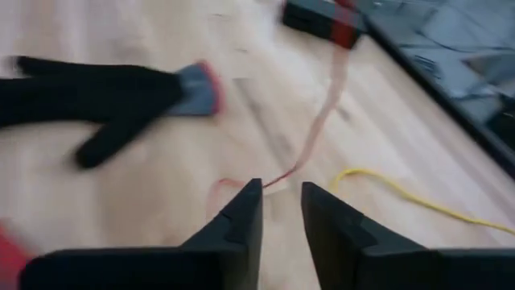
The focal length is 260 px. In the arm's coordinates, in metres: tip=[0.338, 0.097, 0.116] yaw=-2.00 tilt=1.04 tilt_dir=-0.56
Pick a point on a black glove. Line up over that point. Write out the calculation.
Black glove: pixel (118, 96)
Spot straight below the gripper: (235, 266)
Error right in the picture ≈ -0.130 m
Error up in the picture ≈ 0.144 m
Picture right, in the arm's axes = (cos(yaw), sin(yaw)) = (cos(-2.00), sin(-2.00)) = (-0.416, -0.909)
Picture up, in the arm's axes = (-sin(yaw), cos(yaw)) = (0.909, -0.416)
Move = error right × picture right + error up × picture up = -0.130 × (-0.416, -0.909) + 0.144 × (0.909, -0.416) = (0.185, 0.058) m
New position = tip + move = (0.338, 0.097) + (0.185, 0.058) = (0.523, 0.155) m
Distance to move = √(0.185² + 0.058²) = 0.194 m
Already lined up (within 0.02 m)? 0.194 ≥ 0.02, so no
